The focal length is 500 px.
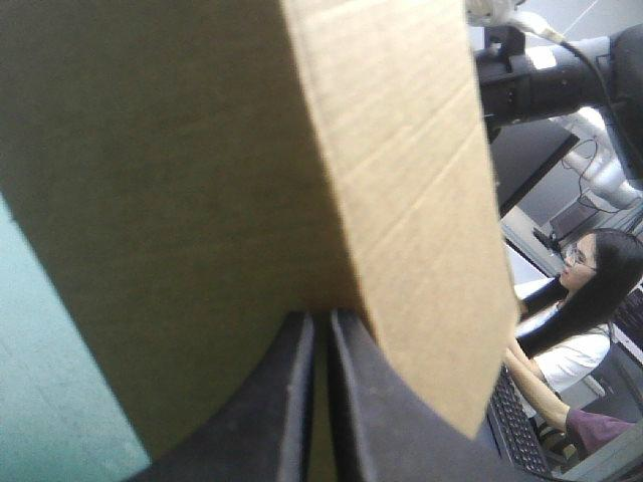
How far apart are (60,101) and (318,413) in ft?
0.315

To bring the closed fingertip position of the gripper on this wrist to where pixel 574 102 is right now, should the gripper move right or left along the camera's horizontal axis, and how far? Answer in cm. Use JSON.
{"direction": "right", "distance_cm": 18.6}

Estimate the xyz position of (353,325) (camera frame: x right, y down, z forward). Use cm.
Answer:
(0.8, 2.3, 10.6)

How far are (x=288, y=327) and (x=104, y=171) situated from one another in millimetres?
59

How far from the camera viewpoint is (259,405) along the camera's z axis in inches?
3.03

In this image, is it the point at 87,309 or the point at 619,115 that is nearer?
the point at 87,309

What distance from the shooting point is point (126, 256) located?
0.130 m

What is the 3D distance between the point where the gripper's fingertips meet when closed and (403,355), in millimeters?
23

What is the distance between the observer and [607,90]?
0.360m

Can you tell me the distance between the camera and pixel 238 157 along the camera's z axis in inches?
4.24

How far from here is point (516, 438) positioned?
0.909 metres

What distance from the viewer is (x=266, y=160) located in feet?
0.348

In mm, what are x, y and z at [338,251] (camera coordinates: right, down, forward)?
(5, 8, 109)

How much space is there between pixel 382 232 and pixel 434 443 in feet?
0.205

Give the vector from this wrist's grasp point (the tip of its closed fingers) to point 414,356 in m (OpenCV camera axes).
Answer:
(0.025, 0.007, 0.015)

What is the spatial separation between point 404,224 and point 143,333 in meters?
0.078

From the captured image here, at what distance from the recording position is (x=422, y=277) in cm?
14.2

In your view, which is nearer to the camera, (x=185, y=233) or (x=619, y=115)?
(x=185, y=233)

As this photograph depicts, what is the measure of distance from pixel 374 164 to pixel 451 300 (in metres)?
0.063

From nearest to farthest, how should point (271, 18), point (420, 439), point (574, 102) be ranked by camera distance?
point (420, 439), point (271, 18), point (574, 102)

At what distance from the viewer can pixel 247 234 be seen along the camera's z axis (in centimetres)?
11.4

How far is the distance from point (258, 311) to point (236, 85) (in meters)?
0.054

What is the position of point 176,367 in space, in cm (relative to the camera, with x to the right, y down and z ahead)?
(-3.9, 4.2, 13.9)

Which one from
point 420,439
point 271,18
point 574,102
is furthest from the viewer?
point 574,102

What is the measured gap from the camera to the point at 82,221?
130 millimetres

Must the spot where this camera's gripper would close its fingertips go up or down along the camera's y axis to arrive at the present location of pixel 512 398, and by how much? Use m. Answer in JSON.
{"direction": "down", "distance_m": 0.340}

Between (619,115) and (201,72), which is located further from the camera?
(619,115)
